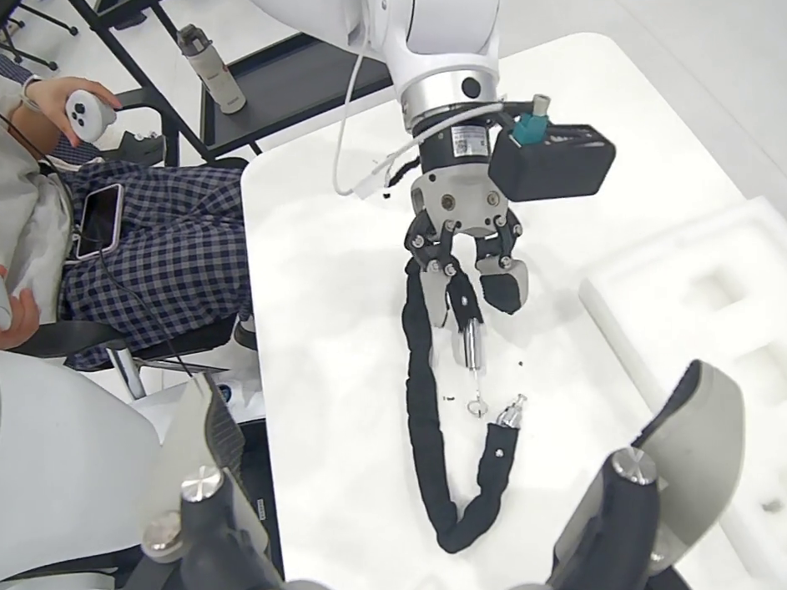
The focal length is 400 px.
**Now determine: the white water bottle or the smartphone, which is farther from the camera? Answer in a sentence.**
The white water bottle sits farther back.

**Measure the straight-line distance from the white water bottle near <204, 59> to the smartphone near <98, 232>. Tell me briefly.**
Straight line: 22.6 inches.

